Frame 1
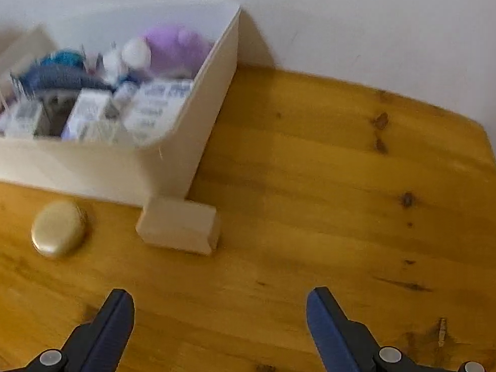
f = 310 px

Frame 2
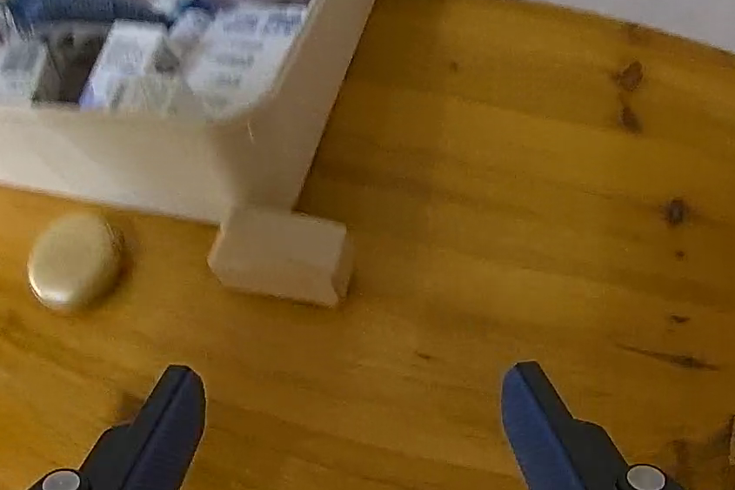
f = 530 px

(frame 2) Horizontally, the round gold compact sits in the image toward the left.
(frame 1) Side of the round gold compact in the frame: left.
